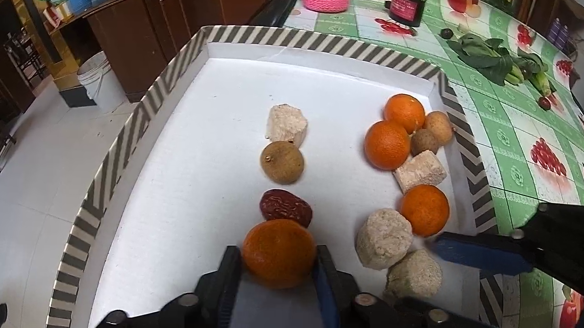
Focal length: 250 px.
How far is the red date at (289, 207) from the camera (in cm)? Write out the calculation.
Real size ≈ 2.8 cm
Edges: (259, 202), (312, 212)
Size in the image = √((312 − 259)² + (212 − 202)²) = 54 px
Distance = focal length × real size ÷ size in the image = 250 × 2.8 ÷ 54 = 13.0 cm
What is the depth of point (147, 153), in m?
0.153
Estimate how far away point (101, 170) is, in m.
0.108
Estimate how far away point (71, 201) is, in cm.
104.2
